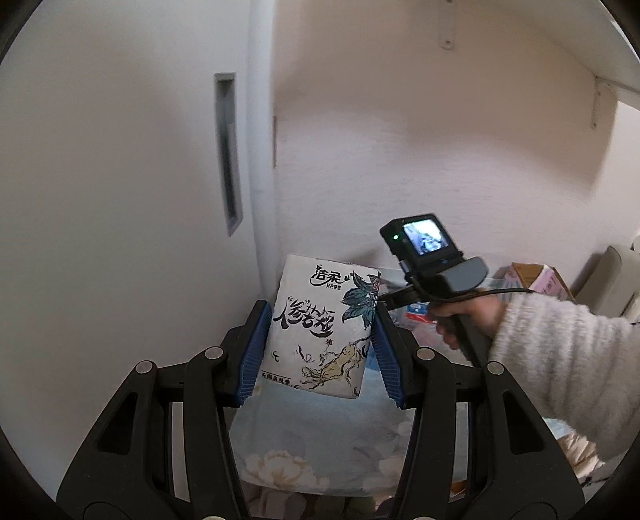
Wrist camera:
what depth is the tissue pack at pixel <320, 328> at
4.0 inches.

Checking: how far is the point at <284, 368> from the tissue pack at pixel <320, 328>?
0.9 inches.

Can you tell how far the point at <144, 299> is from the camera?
6.1 inches.

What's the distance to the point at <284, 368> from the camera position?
3.8 inches.

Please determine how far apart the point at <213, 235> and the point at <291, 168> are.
6.5 inches.

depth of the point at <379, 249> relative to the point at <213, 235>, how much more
6.2 inches.

